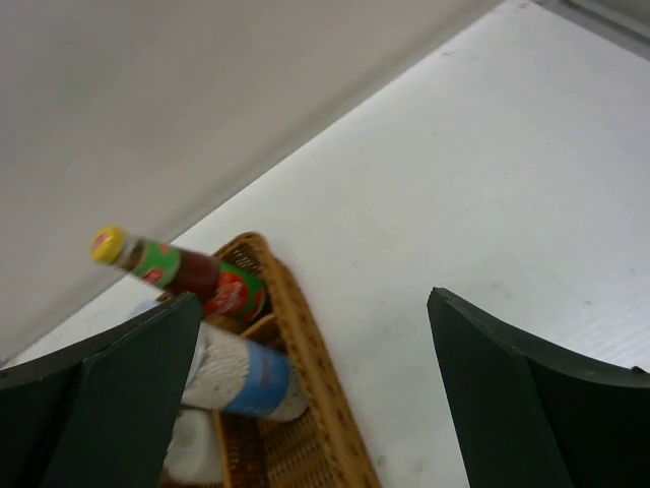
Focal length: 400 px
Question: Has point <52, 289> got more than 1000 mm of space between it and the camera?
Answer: no

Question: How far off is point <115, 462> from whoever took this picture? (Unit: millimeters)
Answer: I'd say 90 mm.

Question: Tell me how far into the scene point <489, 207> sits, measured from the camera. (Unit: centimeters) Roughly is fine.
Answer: 38 cm or so.

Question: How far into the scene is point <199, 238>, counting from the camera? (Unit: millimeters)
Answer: It's 615 mm away.

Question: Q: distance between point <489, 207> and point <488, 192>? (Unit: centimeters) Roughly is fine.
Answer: Around 2 cm.

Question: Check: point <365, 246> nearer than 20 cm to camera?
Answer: no

